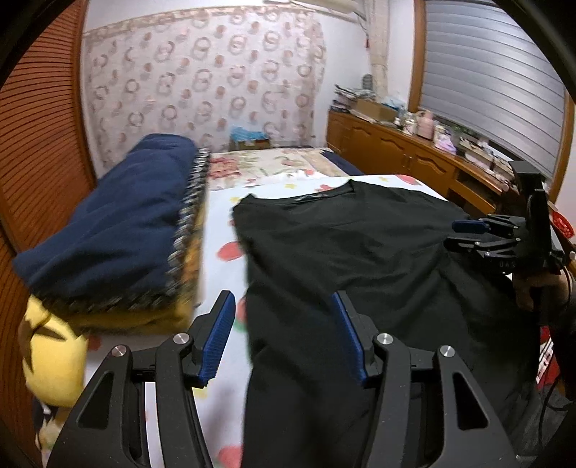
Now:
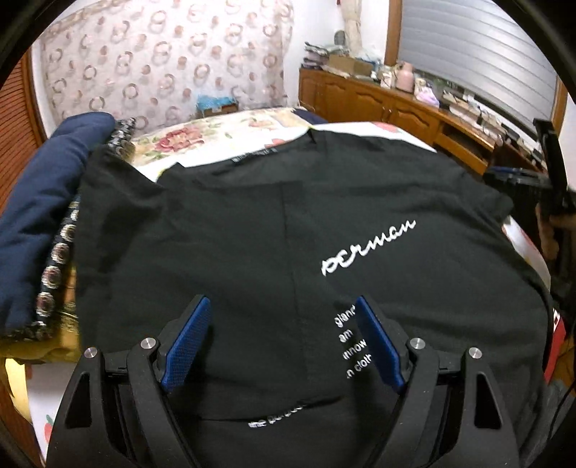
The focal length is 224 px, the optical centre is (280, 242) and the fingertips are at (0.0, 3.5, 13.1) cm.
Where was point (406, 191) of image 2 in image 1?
[422, 233]
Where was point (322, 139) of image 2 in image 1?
[360, 189]
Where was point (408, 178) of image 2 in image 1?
[423, 223]
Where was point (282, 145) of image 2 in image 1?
[330, 191]
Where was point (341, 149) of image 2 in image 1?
[374, 198]
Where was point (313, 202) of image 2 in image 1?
[351, 235]
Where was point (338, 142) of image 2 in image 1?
[371, 191]
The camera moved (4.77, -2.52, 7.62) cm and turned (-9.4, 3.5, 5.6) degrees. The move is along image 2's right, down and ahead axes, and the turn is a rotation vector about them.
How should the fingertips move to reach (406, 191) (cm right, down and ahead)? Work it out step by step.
Same point in image 1: (422, 233)
Lens distortion: too large to triangulate
Depth ~ 21.7 cm
Right of the camera ~ 14.1 cm
Down from the camera ~ -5.7 cm
From the fingertips = (right, down, depth) - fingertips = (14.1, -5.7, 21.7) - (0.0, 3.5, 13.1) = (14.1, -9.2, 8.6) cm
If I closed now, would that point be between the fingertips? no
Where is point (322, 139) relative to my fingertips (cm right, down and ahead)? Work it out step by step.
Same point in image 1: (360, 189)
Lens distortion: too large to triangulate
Depth ~ 28.2 cm
Right of the camera ~ 5.8 cm
Down from the camera ~ -14.3 cm
From the fingertips = (right, down, depth) - fingertips = (5.8, -14.3, 28.2) - (0.0, 3.5, 13.1) = (5.8, -17.8, 15.1) cm
If I closed now, would that point be between the fingertips? no
